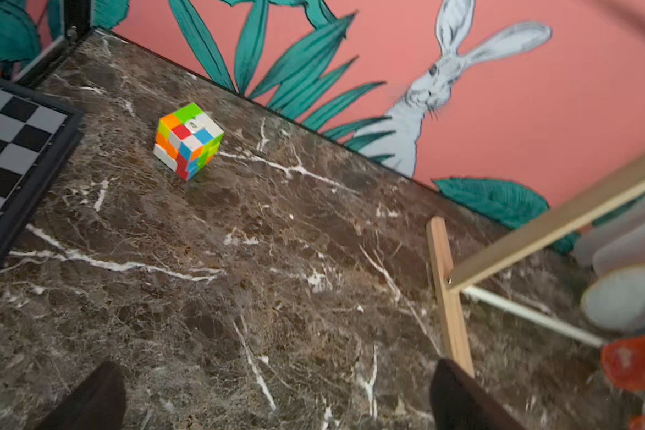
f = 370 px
What advance is still needed to bring the fingertips level with the colour cube? Answer: 33.6 centimeters
Is the colour cube positioned to the left or right of the gripper in this frame? Answer: left
